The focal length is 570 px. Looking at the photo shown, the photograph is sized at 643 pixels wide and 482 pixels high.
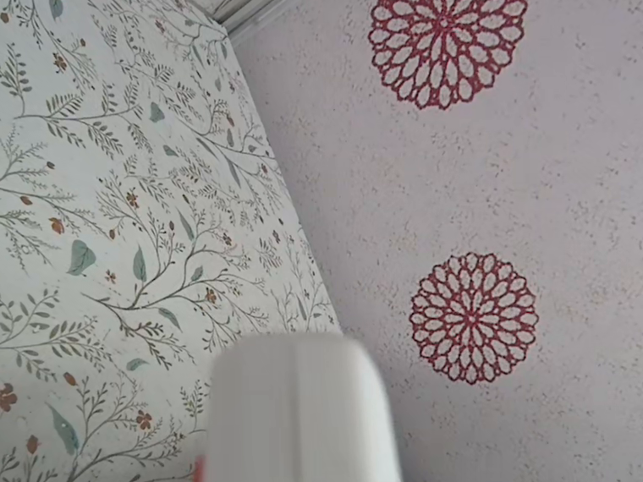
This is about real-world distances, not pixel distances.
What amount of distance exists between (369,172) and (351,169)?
2.8 centimetres

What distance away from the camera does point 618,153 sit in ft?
2.42

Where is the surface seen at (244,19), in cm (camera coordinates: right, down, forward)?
(-12.0, -30.4, 91.3)

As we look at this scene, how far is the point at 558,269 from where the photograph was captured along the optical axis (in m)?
0.76

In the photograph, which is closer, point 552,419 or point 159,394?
point 159,394

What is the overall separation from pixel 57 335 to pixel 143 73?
32.5 cm

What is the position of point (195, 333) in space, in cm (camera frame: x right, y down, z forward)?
(-10.9, 7.6, 47.6)

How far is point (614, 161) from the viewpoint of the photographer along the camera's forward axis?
740mm

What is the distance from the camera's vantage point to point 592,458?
72.8 centimetres

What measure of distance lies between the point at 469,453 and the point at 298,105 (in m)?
0.55

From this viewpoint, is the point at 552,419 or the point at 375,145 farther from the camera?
the point at 375,145

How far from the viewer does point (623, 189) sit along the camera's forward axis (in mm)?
734

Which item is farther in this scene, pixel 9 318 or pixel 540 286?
pixel 540 286

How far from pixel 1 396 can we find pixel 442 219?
0.63 m

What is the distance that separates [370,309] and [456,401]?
17.7 cm

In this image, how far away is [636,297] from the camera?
72.2cm

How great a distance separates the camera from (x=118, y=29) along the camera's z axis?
0.59 metres

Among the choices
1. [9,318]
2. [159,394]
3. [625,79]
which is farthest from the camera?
[625,79]

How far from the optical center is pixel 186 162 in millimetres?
592

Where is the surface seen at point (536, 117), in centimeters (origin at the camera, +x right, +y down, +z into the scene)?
(27.6, -14.4, 77.8)

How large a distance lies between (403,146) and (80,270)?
550 millimetres

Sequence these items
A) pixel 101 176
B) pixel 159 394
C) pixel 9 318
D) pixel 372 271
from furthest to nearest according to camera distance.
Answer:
pixel 372 271 → pixel 101 176 → pixel 159 394 → pixel 9 318

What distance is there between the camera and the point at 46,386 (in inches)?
12.65
